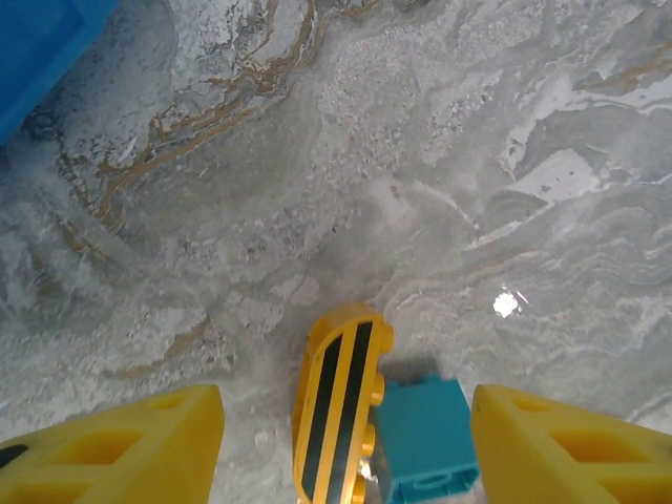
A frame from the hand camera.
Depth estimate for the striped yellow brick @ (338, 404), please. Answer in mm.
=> Somewhere near 119 mm.
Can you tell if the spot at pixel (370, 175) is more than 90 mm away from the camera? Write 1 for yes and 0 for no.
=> 1
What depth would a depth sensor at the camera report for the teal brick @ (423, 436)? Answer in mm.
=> Looks like 130 mm.
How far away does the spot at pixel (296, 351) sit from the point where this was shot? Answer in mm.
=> Maybe 148 mm.
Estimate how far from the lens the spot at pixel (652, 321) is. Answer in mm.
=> About 167 mm.
